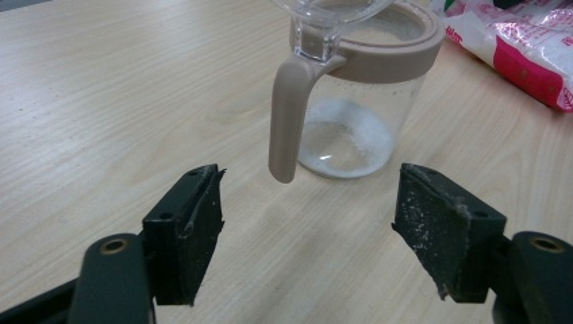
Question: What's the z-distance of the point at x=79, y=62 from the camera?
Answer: About 27.9 centimeters.

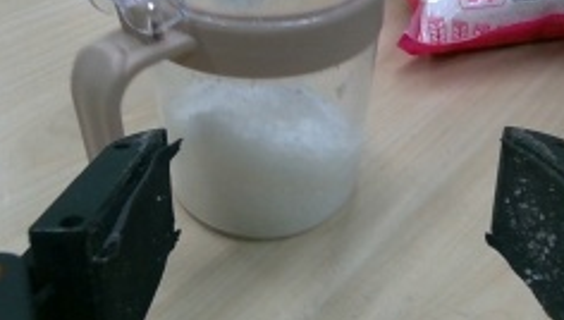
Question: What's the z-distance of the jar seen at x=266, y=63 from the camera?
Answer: About 13.8 centimeters.

